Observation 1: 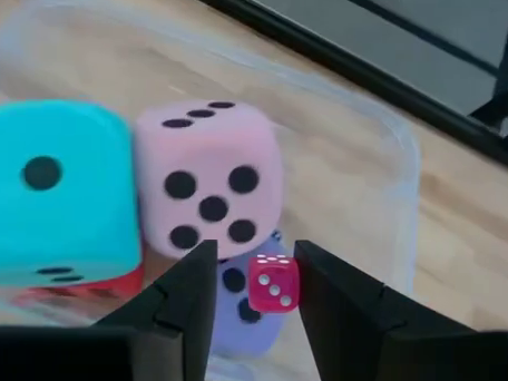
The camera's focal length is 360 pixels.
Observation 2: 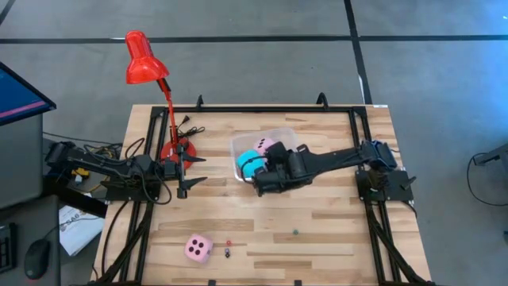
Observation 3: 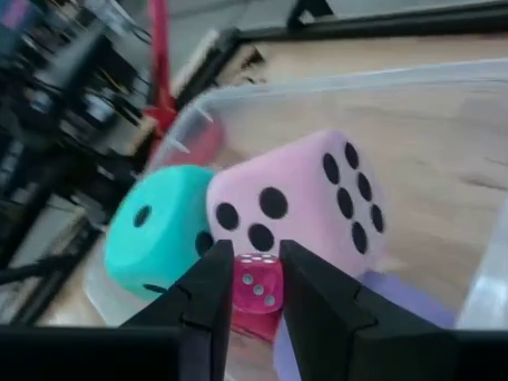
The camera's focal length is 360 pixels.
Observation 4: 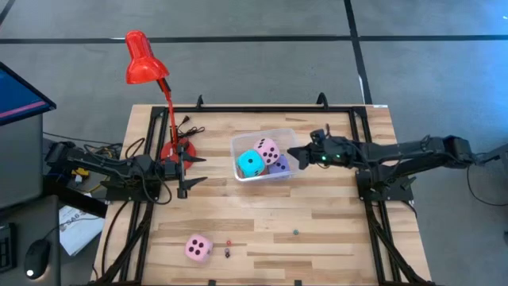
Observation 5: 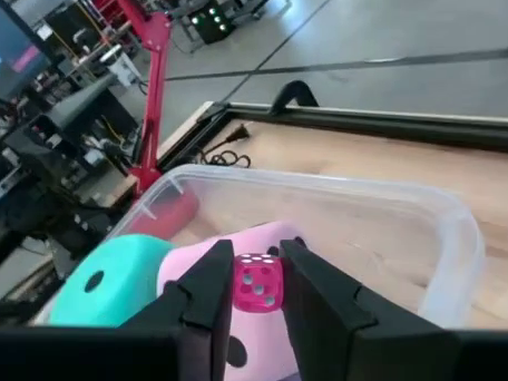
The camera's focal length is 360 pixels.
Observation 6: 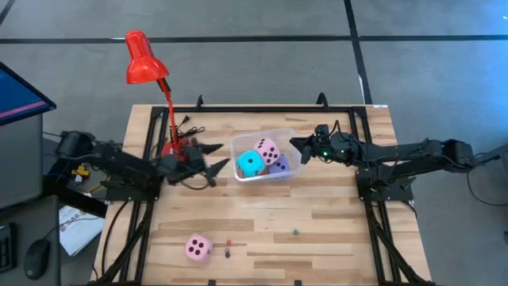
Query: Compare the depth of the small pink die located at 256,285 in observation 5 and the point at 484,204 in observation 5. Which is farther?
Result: point at 484,204 in observation 5
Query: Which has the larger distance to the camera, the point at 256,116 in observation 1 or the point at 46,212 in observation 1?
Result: point at 256,116 in observation 1
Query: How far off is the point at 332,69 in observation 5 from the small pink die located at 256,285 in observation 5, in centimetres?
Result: 270.1
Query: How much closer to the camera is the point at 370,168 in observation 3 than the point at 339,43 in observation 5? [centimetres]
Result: 259.9
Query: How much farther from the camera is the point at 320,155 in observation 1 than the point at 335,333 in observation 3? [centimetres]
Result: 32.9
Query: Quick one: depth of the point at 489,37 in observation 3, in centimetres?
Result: 35.1
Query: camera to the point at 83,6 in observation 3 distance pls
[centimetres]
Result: 425.9
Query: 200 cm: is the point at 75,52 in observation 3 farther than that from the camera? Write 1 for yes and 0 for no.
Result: 0
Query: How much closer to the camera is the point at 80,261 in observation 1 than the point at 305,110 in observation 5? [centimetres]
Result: 40.8
